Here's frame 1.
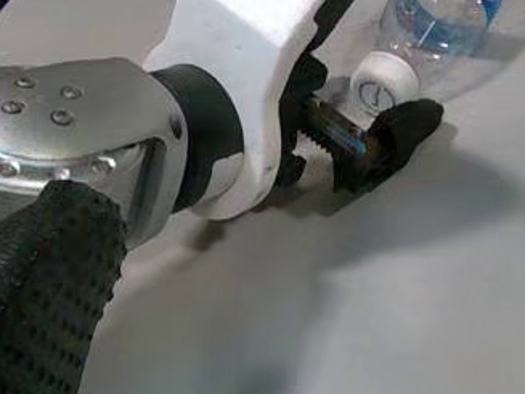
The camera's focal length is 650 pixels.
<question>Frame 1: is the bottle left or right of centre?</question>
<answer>Right</answer>
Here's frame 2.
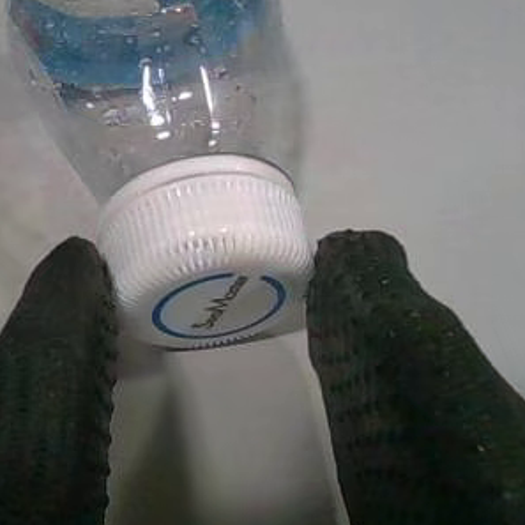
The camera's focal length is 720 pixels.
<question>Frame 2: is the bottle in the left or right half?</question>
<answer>Left</answer>
